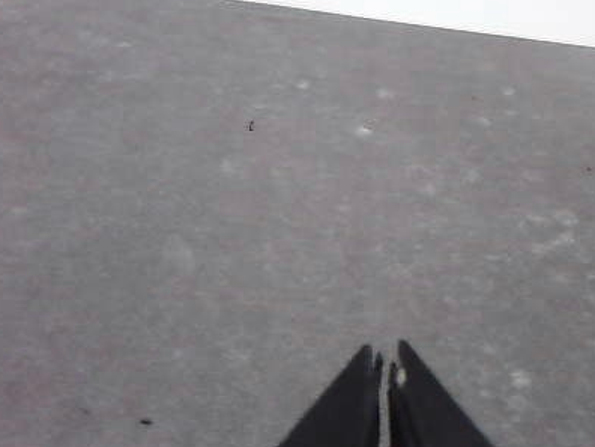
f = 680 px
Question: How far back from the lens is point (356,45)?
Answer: Roughly 62.5 cm from the viewpoint.

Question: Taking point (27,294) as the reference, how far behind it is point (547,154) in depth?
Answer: The gap is 15.8 cm.

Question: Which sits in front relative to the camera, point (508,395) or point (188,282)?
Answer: The closer one is point (508,395).

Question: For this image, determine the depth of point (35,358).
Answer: 28.4 cm or so.

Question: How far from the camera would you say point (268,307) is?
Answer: It's 31.7 cm away.

